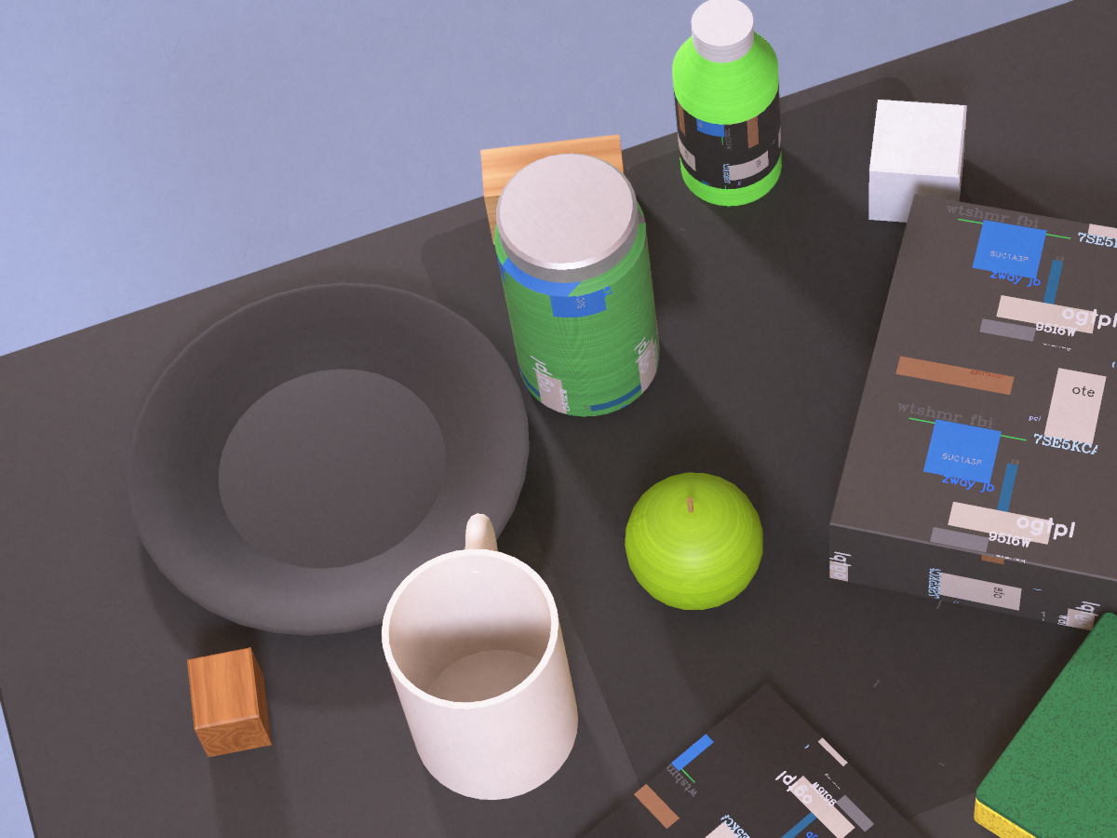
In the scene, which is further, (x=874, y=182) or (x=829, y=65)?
(x=829, y=65)

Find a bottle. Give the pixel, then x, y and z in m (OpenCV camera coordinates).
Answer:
(727, 106), at (0.083, -0.153, 1.316)

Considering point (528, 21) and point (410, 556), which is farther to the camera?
point (528, 21)

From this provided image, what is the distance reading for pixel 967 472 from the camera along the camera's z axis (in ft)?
4.040

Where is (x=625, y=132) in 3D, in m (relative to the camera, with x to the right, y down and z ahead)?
(0.062, -0.265, 2.483)

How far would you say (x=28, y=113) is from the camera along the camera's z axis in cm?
256.0

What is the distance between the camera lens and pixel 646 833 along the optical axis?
3.950ft

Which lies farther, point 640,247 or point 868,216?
point 868,216

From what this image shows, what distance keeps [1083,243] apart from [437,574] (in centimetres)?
35.7

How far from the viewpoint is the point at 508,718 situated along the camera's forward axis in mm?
1161

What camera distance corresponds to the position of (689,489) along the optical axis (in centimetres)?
123.6

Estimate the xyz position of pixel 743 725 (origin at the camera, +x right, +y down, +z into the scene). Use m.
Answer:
(0.084, 0.140, 1.226)

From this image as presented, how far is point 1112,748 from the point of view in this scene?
3.875 ft

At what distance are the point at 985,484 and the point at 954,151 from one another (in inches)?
7.73

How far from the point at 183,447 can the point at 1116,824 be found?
1.596ft

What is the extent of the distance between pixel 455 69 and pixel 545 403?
1.259 meters

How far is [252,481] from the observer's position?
4.342 ft

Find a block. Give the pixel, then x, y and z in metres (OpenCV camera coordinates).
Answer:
(914, 155), at (0.177, -0.131, 1.337)

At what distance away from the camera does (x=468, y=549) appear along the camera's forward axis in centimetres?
118.4
